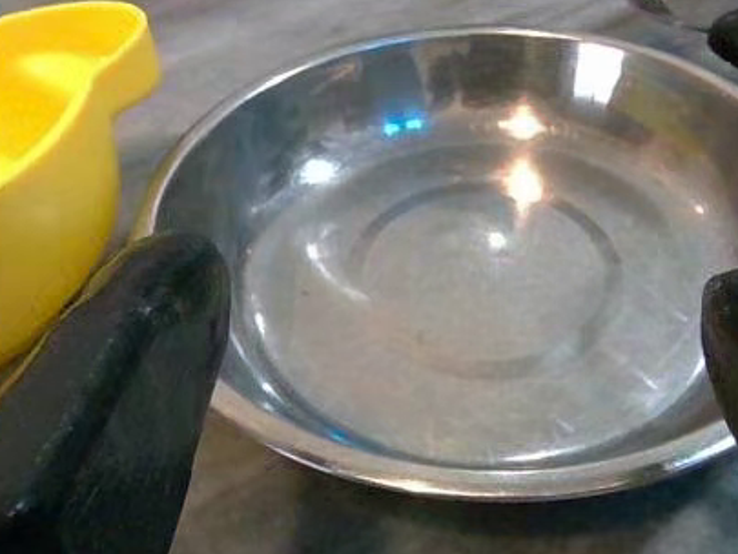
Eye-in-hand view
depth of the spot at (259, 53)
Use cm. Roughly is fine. 31 centimeters.
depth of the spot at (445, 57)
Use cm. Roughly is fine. 23 centimeters.
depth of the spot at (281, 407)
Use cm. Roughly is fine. 16 centimeters.
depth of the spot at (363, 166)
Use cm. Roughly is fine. 22 centimeters.
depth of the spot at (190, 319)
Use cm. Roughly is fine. 9 centimeters.
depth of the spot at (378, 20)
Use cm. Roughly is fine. 32 centimeters.
